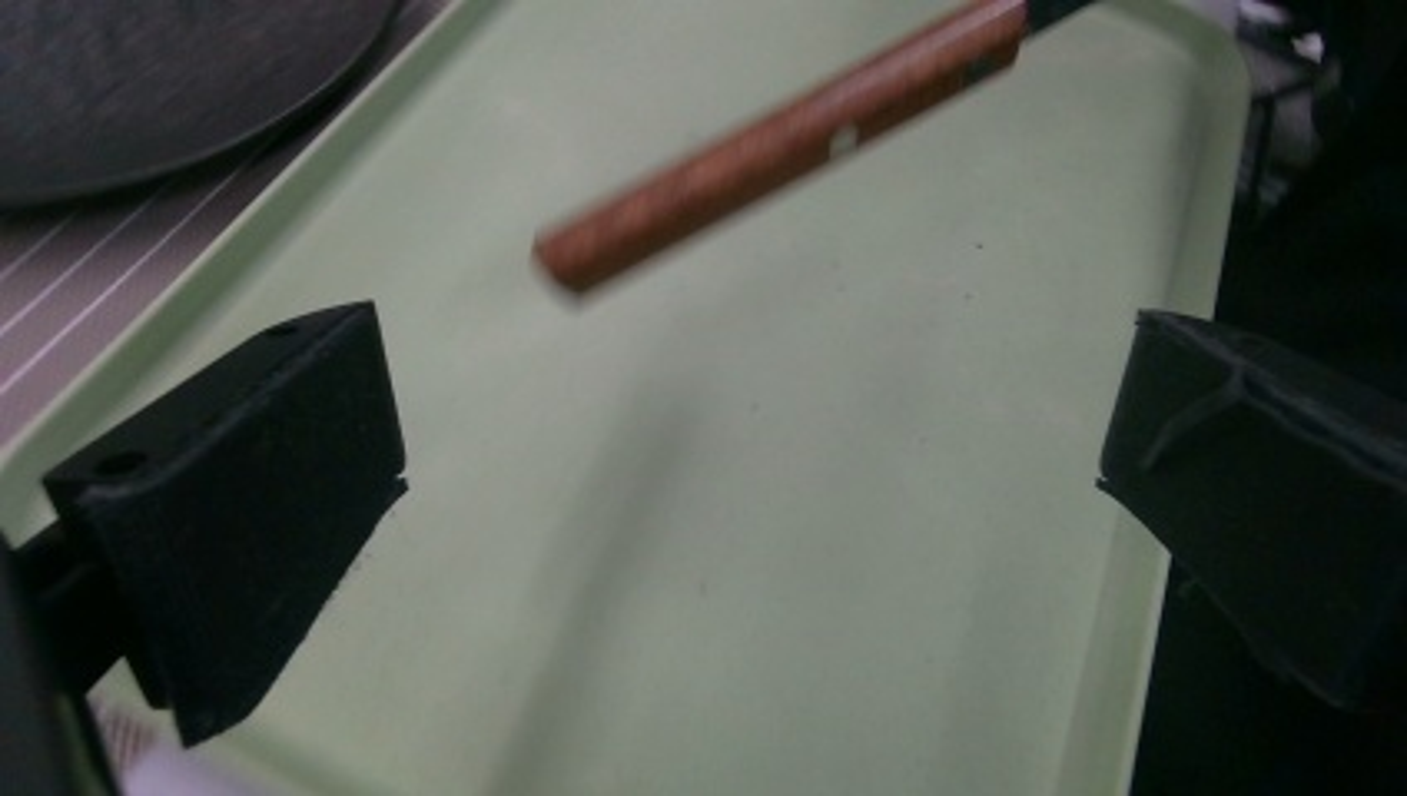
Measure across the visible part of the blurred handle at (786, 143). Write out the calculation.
Real span ≈ 1.4 cm
Endpoints: (768, 109), (804, 176)
Span in the image = √((804 − 768)² + (176 − 109)²) = 76 px
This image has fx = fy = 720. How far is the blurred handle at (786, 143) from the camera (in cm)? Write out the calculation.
Distance from the camera = focal length × real span / span in the image = 720 × 1.4 / 76 = 13.3 cm
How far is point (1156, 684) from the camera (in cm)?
19.6
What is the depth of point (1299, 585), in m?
0.064
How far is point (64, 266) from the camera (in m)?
0.197
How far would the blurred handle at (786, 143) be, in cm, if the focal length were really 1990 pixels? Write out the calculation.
Distance from the camera = focal length × real span / span in the image = 1990 × 1.4 / 76 = 36.7 cm
